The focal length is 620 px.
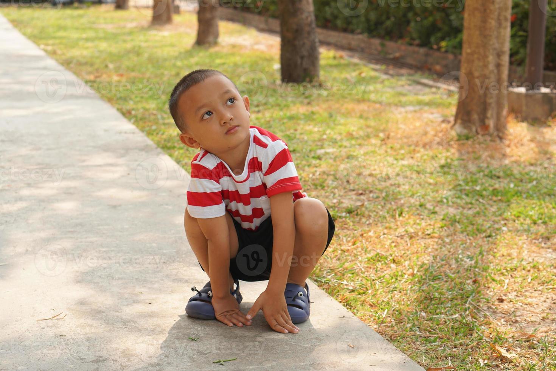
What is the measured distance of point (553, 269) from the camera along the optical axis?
3.01 meters

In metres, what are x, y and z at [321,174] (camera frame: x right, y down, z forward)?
(0.30, -0.08, 4.37)

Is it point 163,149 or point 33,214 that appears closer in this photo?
point 33,214

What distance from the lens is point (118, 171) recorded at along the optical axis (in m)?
4.12

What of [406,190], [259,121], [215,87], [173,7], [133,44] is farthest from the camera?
[173,7]

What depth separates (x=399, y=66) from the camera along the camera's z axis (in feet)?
33.2

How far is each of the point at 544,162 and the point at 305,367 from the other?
3455mm

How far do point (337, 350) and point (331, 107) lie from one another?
4.62 m

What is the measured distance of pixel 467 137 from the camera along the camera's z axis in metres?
5.32

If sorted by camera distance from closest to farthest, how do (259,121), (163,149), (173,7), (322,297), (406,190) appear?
(322,297) < (406,190) < (163,149) < (259,121) < (173,7)

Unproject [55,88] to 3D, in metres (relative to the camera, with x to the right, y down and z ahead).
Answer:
(-2.49, -1.09, 6.98)

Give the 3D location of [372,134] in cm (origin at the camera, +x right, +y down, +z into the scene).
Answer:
(83, -44, 547)

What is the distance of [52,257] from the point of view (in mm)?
2812

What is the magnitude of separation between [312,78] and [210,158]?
563 centimetres

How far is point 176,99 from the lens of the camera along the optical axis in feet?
7.13

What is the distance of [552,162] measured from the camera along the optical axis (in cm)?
477

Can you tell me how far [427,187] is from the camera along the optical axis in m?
4.16

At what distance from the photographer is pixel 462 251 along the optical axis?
10.5 feet

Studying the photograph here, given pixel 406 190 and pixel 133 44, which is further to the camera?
pixel 133 44

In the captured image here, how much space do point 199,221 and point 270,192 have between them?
0.88 feet

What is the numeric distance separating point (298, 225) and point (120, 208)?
5.11 ft

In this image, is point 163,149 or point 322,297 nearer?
point 322,297

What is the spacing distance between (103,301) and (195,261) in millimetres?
498
